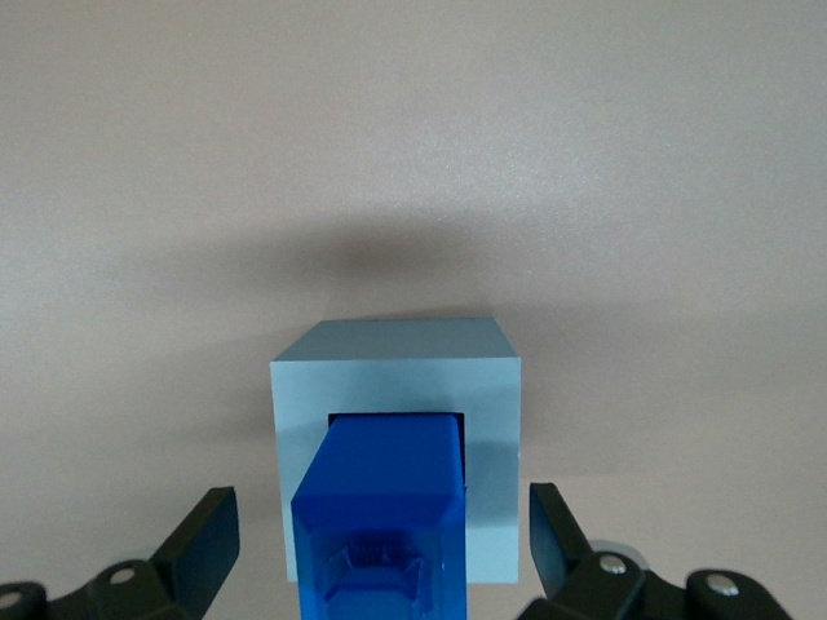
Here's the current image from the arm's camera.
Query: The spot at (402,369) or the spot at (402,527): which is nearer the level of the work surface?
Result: spot at (402,369)
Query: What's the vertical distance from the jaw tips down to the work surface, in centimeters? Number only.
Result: 11.0
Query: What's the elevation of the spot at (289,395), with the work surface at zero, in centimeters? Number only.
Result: 7.8
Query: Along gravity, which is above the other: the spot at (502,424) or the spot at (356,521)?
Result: spot at (356,521)
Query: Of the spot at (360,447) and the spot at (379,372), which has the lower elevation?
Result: spot at (379,372)
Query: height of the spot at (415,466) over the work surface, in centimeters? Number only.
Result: 11.6
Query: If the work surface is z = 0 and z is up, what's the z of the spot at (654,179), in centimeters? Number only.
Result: 0.0
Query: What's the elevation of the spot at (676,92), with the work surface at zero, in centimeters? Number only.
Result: 0.0
